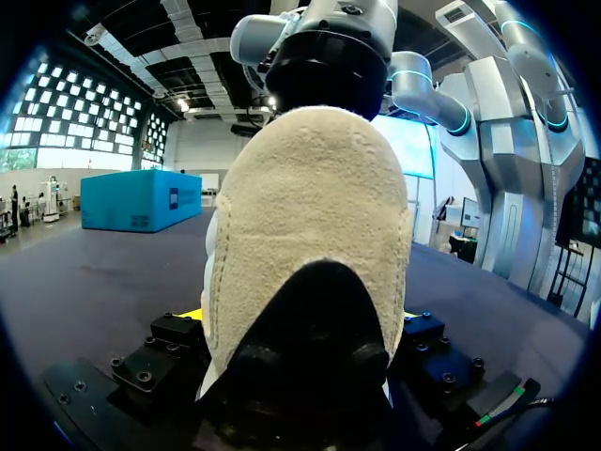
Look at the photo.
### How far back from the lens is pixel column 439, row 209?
Approximately 8.1 feet

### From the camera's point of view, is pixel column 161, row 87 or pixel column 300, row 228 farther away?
Pixel column 161, row 87

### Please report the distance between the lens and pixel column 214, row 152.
Approximately 19.3 feet

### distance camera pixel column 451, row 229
Approximately 7.2 feet

